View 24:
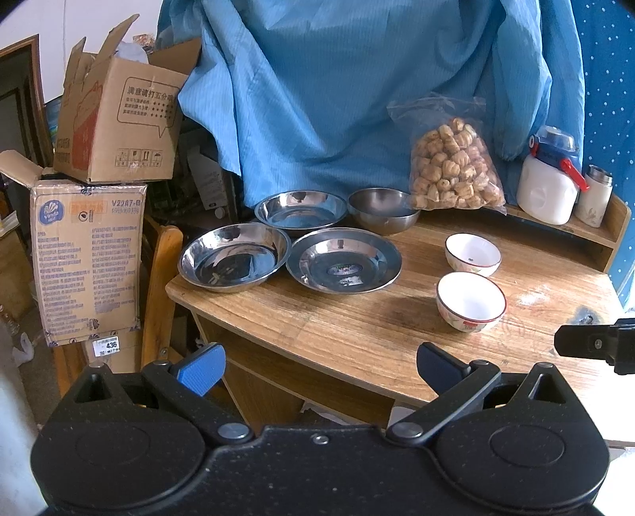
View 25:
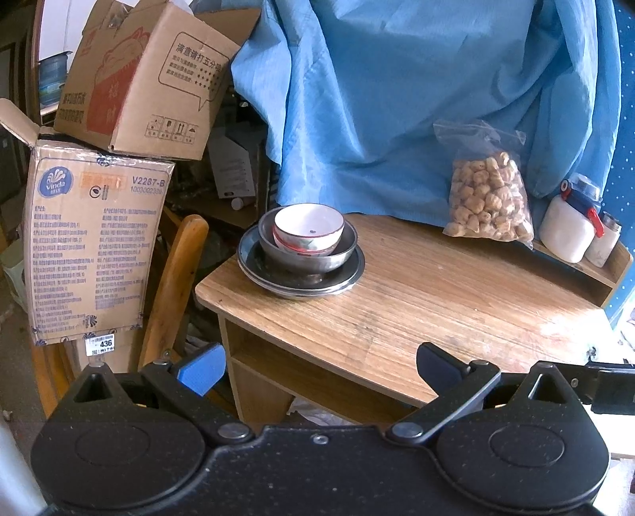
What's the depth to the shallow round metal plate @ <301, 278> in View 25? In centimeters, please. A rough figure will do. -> 34
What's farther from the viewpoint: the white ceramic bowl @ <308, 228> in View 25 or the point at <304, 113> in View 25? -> point at <304, 113> in View 25
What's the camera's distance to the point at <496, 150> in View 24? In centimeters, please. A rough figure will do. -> 43
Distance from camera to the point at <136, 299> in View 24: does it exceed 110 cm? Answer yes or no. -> no
